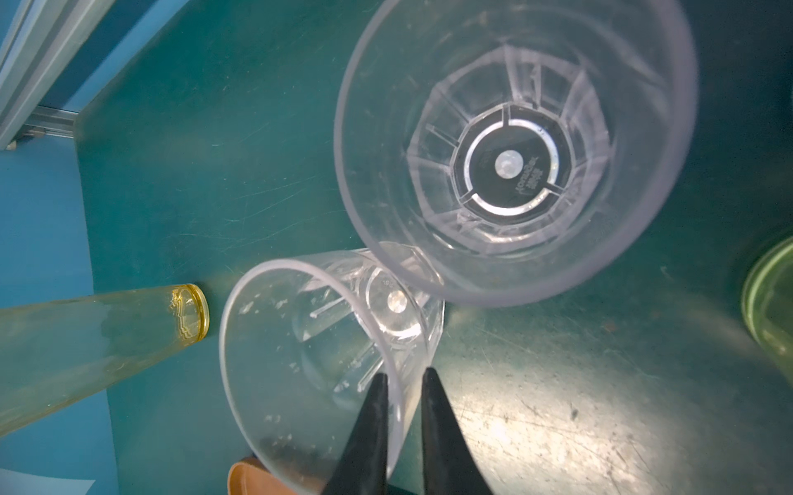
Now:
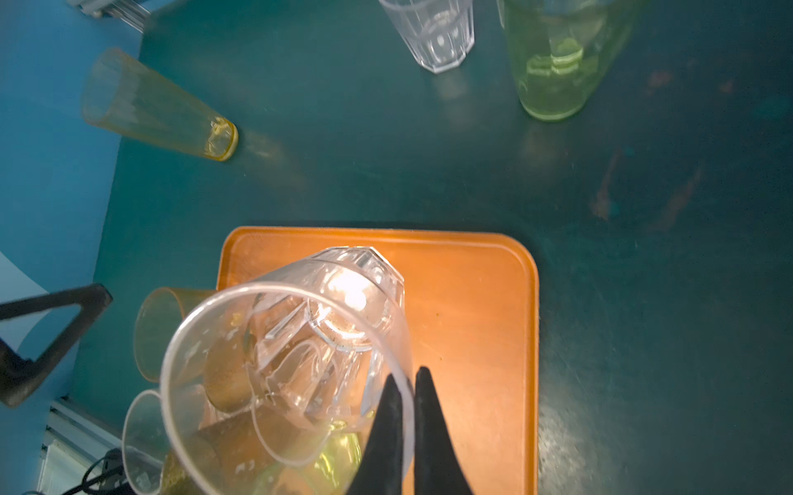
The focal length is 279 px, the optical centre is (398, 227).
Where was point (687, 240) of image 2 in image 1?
out of view
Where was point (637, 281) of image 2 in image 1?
out of view
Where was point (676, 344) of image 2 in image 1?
out of view
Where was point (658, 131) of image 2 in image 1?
out of view
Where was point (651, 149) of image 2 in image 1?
out of view
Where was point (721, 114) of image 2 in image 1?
out of view
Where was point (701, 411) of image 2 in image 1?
out of view
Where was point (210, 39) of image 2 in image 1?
[143, 154]
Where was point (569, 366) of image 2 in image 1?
out of view
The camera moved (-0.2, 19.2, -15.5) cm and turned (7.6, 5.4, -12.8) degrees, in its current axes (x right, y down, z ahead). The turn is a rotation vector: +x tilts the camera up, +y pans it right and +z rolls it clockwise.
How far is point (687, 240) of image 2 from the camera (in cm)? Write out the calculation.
Match in image 1: out of view, so can't triangulate
Depth ≈ 20.7 cm
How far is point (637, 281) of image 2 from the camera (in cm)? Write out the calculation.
Match in image 1: out of view, so can't triangulate
Depth ≈ 21.4 cm
